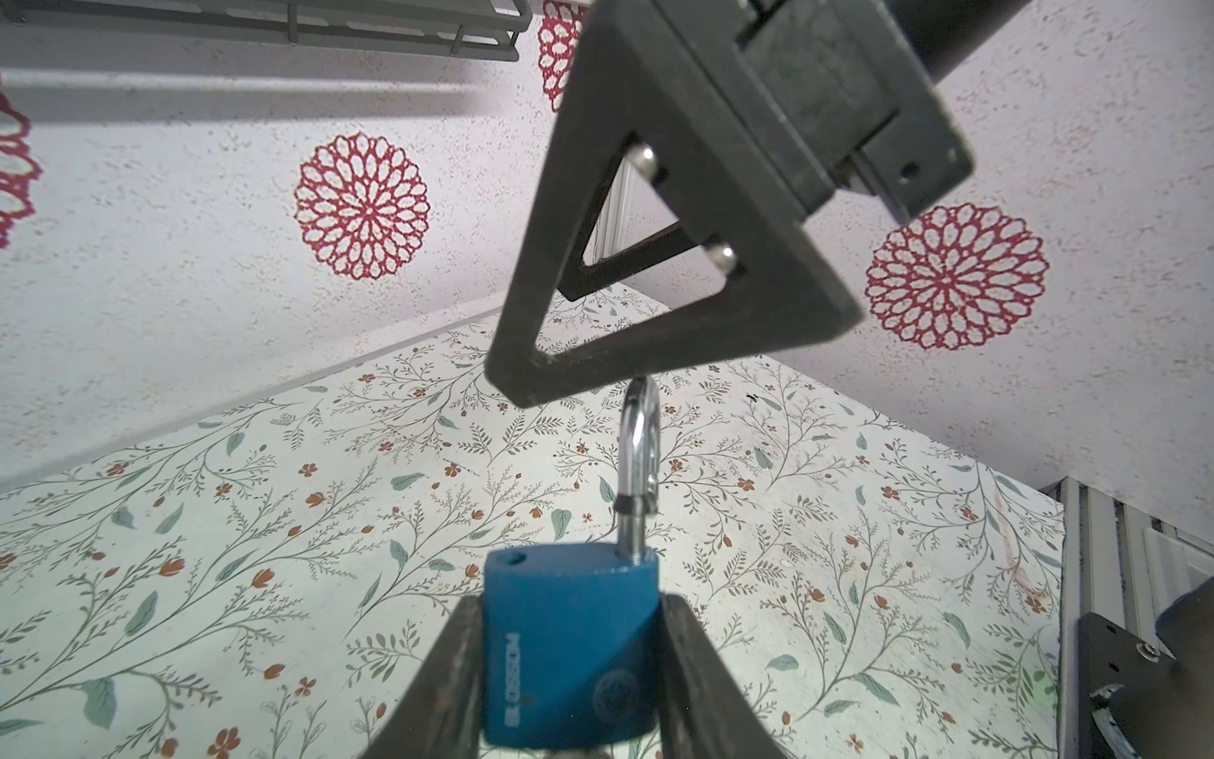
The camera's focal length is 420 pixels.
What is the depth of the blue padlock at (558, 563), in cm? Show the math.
Real size ≈ 3.5 cm
Edges: (486, 563), (659, 563)
Size in the image = 659 - 486 = 173 px
Distance from the camera = focal length · real size / size in the image = 420 · 3.5 / 173 = 8.5 cm
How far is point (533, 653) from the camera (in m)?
0.08
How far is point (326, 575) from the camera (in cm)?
35.0
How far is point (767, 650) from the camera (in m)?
0.33
